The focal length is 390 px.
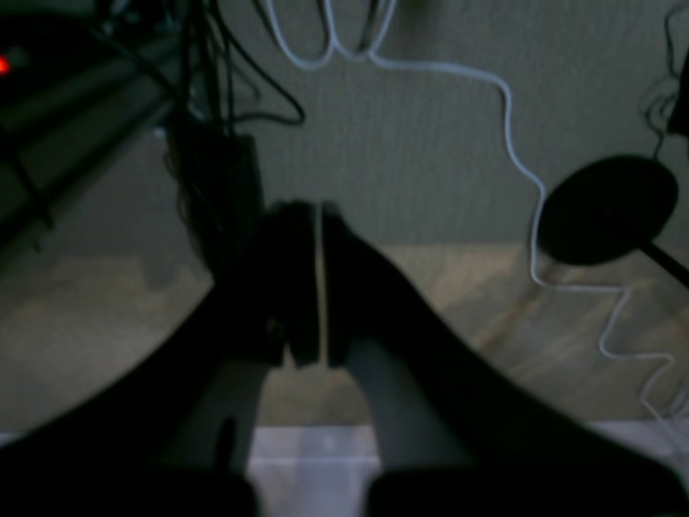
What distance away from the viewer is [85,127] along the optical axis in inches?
8.81

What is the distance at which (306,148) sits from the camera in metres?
0.609

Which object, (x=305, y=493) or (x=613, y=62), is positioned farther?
(x=305, y=493)

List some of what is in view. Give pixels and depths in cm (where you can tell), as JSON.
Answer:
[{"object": "white cable", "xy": [509, 123]}, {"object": "dark round stand", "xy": [606, 209], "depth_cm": 72.5}]

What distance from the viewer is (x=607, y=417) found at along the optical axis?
1155 millimetres

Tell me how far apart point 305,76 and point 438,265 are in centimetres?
43.0

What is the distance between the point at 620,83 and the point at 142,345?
0.999m

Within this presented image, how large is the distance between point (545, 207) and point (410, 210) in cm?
23.8

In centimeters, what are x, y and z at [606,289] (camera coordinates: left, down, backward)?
(-54.4, 6.4, -86.0)

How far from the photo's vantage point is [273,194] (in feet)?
2.134

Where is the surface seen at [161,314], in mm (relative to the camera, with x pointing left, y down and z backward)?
(387, 117, -801)

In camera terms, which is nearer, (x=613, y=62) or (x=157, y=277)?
(x=613, y=62)

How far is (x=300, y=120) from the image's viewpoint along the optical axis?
581mm

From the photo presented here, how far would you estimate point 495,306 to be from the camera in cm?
86.8

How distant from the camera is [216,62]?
521 millimetres

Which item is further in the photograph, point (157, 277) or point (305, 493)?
point (305, 493)

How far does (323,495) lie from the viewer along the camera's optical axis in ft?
3.379

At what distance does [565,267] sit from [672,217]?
0.197 m
